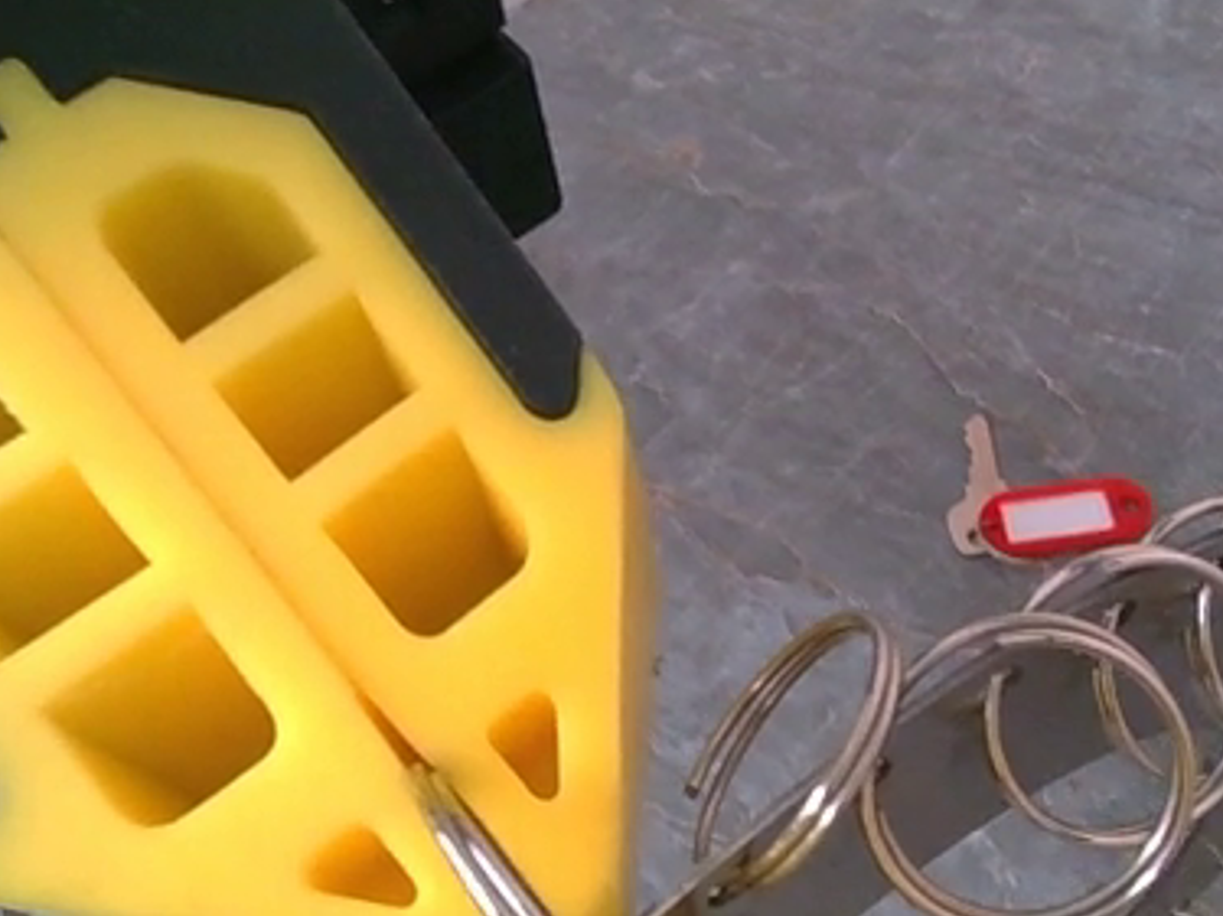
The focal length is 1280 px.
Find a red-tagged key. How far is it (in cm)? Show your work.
Pixel: (1090, 513)
Edges: (979, 530), (1154, 505)
Apparent span = √((1154 − 979)² + (530 − 505)²) = 177 px
Actual span ≈ 5.0 cm
Distance from the camera = focal length × actual span / apparent span = 1280 × 5.0 / 177 = 36.2 cm
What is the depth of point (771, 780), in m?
0.337
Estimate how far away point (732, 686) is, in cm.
35.8
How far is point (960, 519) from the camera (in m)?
0.373
